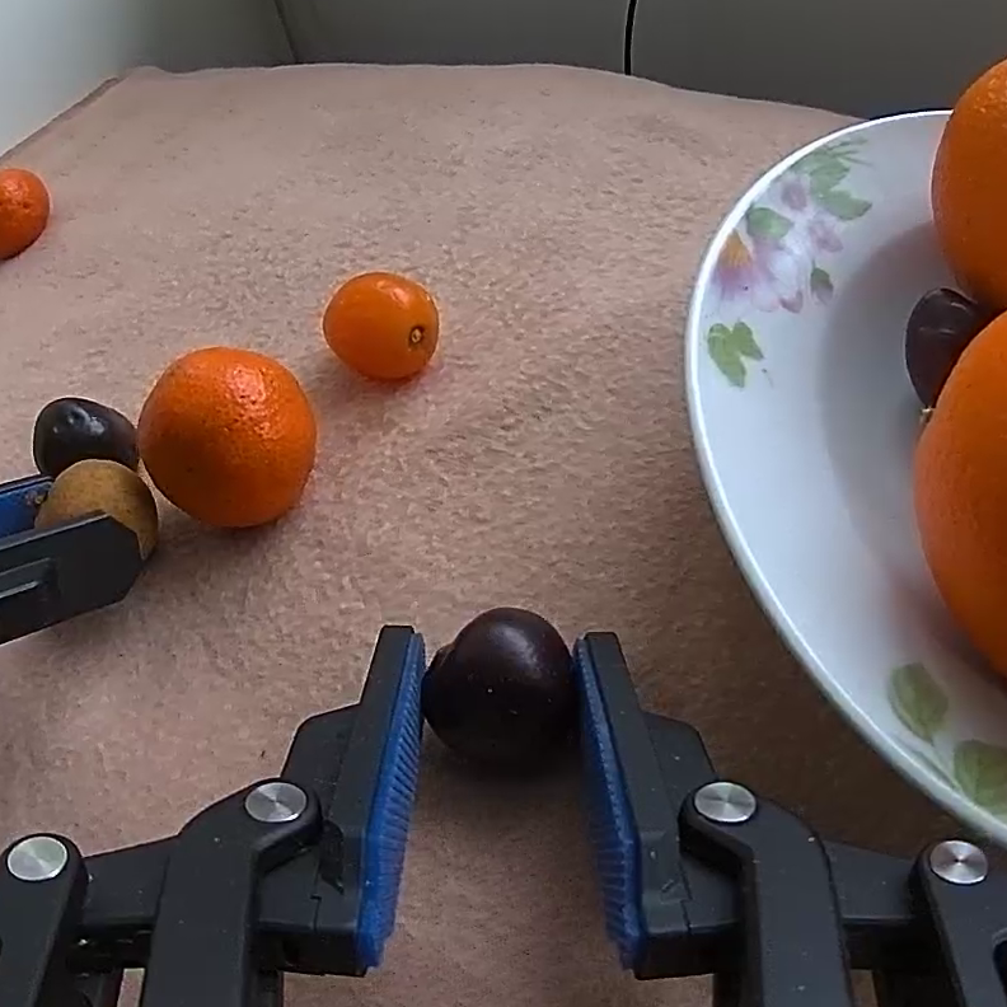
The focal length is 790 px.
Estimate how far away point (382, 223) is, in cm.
21.8
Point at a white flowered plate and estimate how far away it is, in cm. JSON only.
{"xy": [804, 413], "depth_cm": 12.7}
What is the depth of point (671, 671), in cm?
12.5
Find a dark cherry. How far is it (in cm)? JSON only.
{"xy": [500, 683], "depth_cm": 10.9}
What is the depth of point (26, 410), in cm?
20.6
